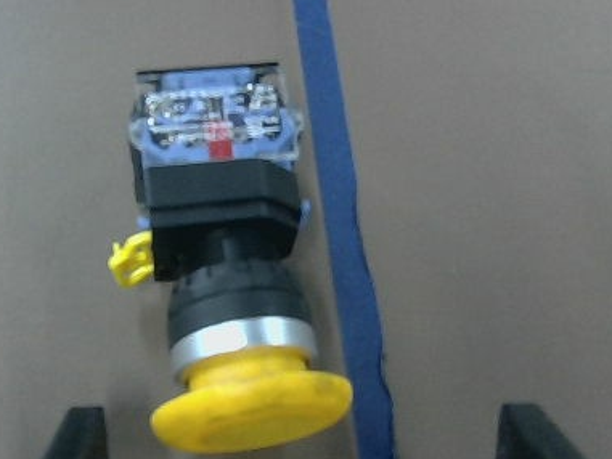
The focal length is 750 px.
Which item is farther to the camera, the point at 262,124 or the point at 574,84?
the point at 574,84

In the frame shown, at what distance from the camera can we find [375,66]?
0.207 meters

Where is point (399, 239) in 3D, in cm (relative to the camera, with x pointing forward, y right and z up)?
(18.6, 2.3, -0.3)

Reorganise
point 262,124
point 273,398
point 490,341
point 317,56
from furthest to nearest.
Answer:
point 317,56, point 490,341, point 262,124, point 273,398

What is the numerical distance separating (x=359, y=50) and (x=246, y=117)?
0.209 feet

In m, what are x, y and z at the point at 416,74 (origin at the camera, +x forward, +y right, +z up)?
(0.208, 0.030, 0.042)

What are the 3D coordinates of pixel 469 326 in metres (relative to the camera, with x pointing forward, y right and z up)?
(0.180, 0.038, -0.023)

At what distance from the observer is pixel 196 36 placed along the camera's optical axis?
7.95 inches

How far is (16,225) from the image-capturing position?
0.171 meters

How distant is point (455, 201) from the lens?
0.635ft

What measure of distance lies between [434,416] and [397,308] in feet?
0.085

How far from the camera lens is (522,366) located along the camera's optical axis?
178 millimetres

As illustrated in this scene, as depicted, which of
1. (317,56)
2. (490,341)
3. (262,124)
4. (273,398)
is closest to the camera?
(273,398)

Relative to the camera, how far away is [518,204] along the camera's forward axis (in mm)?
196

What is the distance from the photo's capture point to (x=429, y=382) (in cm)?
17.2

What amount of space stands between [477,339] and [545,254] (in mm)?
30

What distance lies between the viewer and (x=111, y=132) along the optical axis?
0.609 ft

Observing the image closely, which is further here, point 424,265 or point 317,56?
point 317,56

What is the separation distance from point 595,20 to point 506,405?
129 mm

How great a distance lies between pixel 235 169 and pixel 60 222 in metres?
0.051

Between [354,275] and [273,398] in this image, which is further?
[354,275]

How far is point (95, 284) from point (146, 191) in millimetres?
34

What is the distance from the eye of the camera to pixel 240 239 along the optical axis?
0.147 metres
